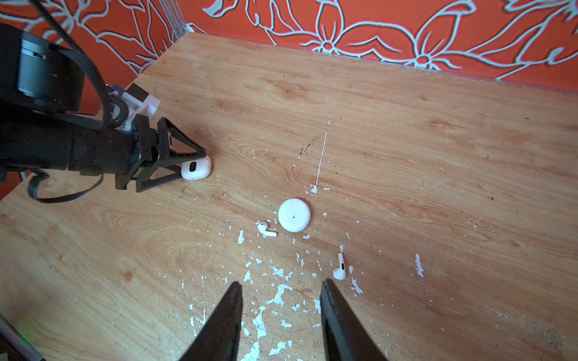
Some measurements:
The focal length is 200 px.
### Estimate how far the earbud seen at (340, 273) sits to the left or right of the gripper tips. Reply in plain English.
The lateral shift required before the jaws line up with the earbud seen at (340, 273) is 80 mm to the right.

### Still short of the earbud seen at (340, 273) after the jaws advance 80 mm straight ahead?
yes

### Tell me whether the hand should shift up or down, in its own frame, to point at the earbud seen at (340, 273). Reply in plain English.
In the tool frame, the vertical direction toward the earbud seen at (340, 273) is down.

